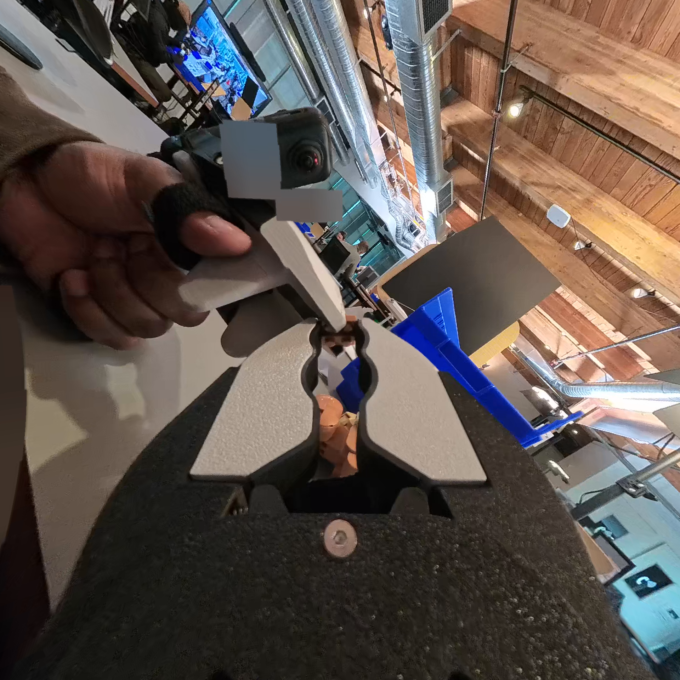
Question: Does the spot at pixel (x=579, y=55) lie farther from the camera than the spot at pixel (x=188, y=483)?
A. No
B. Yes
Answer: B. Yes

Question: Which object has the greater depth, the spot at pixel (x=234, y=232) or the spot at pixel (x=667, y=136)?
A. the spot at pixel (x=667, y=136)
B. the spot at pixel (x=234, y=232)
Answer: A. the spot at pixel (x=667, y=136)

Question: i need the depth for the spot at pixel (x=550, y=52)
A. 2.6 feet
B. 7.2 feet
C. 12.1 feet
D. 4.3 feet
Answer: B. 7.2 feet

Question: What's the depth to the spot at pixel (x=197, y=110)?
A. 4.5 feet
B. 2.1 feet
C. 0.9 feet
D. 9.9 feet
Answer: D. 9.9 feet

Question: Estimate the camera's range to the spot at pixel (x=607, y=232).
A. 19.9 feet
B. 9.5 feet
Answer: B. 9.5 feet

